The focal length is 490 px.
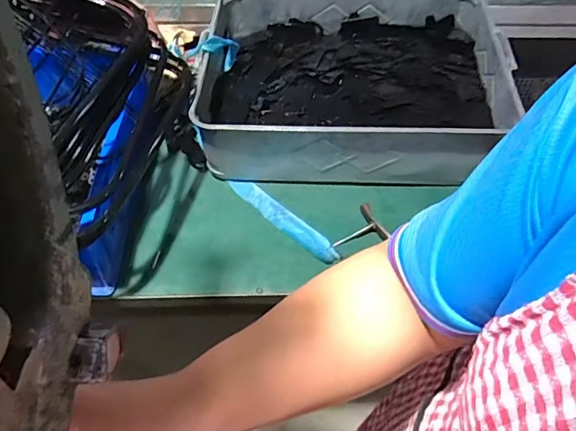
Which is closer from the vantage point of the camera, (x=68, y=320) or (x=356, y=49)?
(x=68, y=320)

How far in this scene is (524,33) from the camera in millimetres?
970

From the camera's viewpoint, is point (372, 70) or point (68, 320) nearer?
point (68, 320)

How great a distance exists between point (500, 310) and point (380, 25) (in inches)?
30.46

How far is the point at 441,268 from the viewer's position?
1.077ft

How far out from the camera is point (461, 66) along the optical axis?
0.868m

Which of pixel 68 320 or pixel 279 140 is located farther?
pixel 279 140

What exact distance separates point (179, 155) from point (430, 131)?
0.422 m

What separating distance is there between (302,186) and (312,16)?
1.163ft

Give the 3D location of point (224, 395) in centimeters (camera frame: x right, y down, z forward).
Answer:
(-4.0, 11.3, 31.3)

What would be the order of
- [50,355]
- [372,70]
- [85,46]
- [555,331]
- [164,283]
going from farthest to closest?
[372,70] > [85,46] > [164,283] > [555,331] > [50,355]

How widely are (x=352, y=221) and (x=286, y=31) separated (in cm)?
41.7

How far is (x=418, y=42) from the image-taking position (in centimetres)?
91.6

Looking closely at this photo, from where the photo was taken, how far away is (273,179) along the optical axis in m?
0.811

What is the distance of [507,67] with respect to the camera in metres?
0.762

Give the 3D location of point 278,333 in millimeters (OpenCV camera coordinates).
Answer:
(-7, 82, 344)

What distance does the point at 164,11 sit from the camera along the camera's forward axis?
36.83 inches

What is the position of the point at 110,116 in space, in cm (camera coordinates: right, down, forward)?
(-28.4, -15.9, 78.2)

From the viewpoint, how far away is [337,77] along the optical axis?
35.10 inches

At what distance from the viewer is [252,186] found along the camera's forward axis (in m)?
0.813

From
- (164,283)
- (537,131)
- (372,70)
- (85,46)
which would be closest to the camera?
(537,131)

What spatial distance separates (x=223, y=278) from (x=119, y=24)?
413 millimetres

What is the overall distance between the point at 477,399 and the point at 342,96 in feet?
2.160
